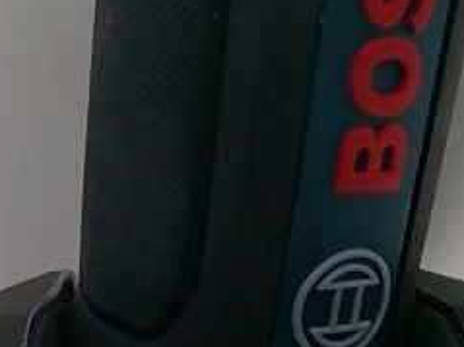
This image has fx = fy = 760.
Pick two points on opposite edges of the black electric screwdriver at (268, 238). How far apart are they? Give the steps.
Real size ≈ 3.4 cm
Opposite edges: (85, 223), (420, 251)
Size in the image = √((420 - 85)² + (251 - 223)²) = 336 px
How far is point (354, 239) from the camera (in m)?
0.070
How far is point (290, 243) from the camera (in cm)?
6.8
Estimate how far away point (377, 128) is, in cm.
6.8
